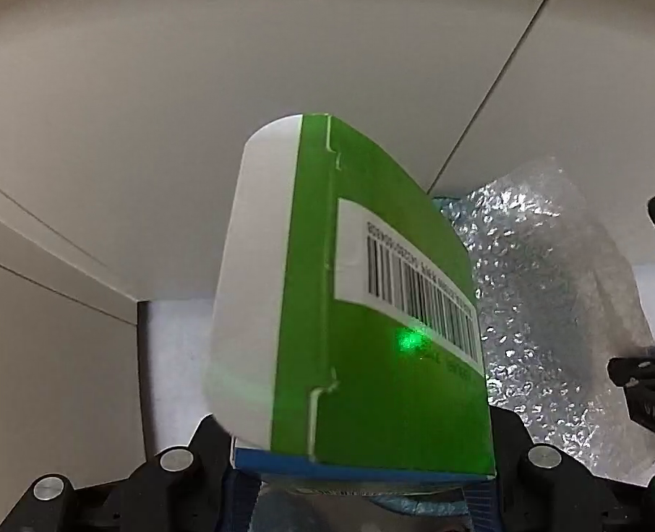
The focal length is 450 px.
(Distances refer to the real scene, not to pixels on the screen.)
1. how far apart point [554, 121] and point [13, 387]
Around 552 millimeters
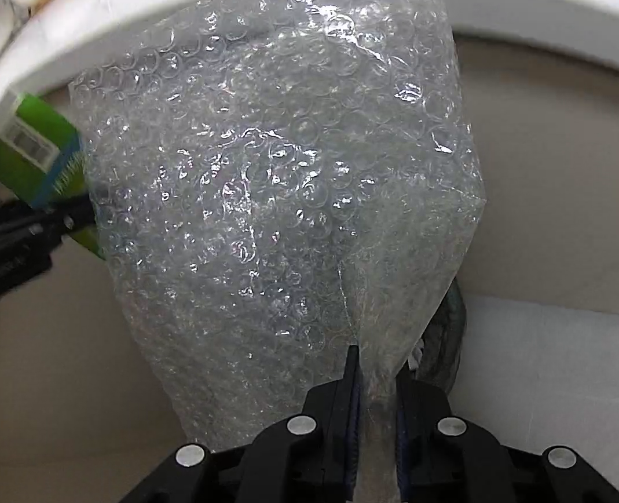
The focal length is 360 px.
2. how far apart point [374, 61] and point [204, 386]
Around 163 millimeters
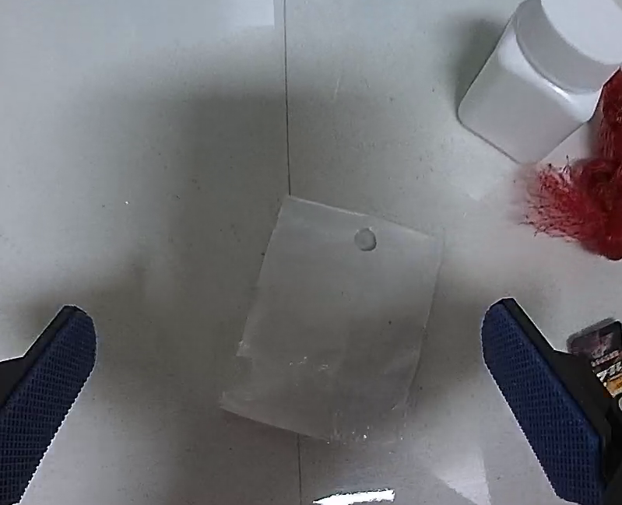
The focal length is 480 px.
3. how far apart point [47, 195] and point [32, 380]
Around 96 millimeters
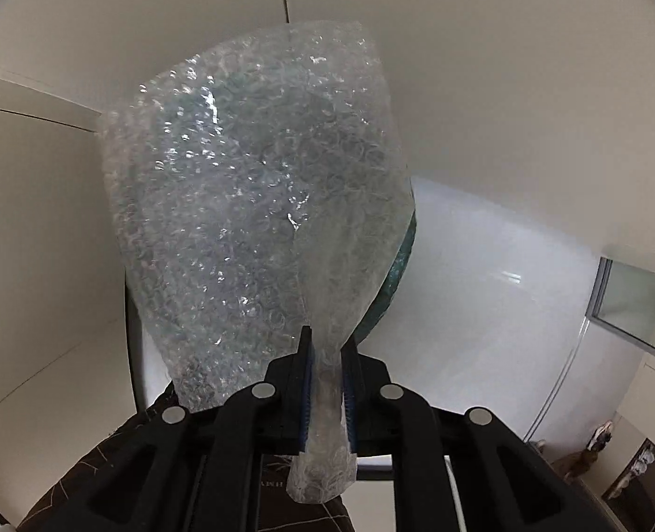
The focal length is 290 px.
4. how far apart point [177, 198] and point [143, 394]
Around 652 millimeters
